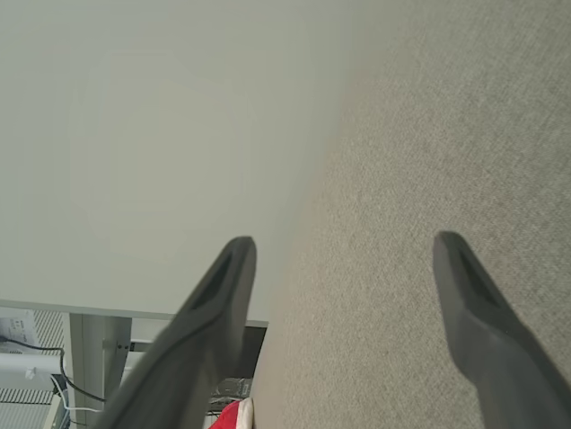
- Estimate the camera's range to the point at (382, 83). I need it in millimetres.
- 318 millimetres
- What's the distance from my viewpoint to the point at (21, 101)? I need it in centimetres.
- 78.1 centimetres
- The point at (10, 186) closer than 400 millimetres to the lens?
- No
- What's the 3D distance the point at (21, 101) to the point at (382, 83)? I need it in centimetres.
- 69.1 centimetres
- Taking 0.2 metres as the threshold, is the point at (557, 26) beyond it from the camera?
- No
